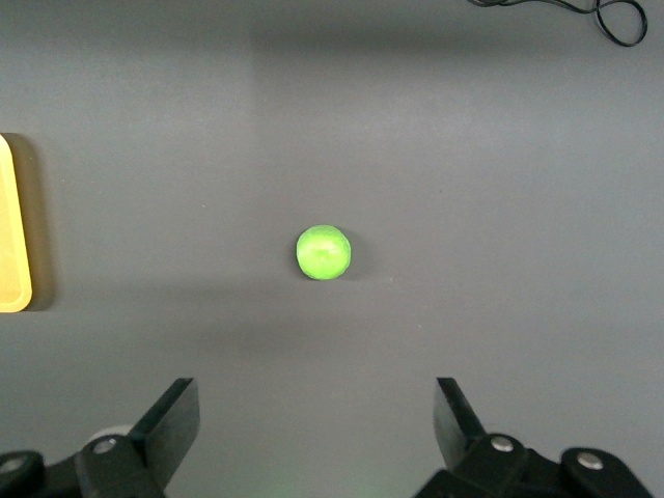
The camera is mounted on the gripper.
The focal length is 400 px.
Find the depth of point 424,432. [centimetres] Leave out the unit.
64
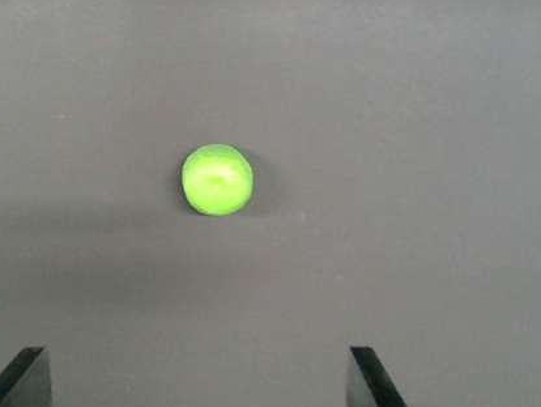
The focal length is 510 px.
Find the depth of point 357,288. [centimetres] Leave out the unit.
61
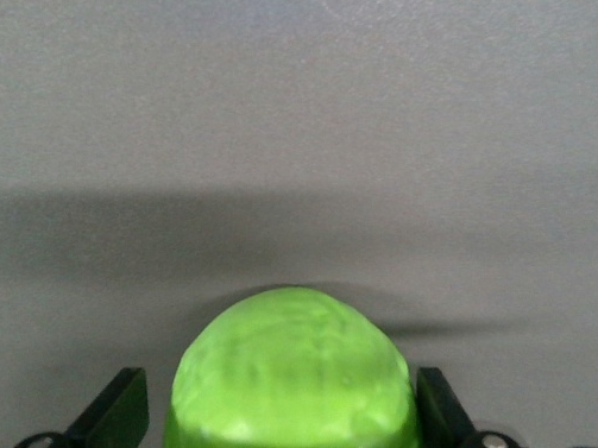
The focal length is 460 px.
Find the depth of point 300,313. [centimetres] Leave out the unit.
14
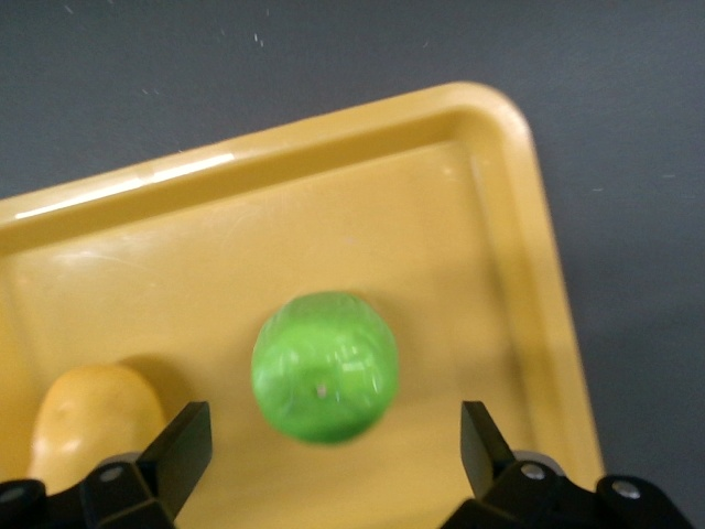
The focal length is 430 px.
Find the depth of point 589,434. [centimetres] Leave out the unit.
23
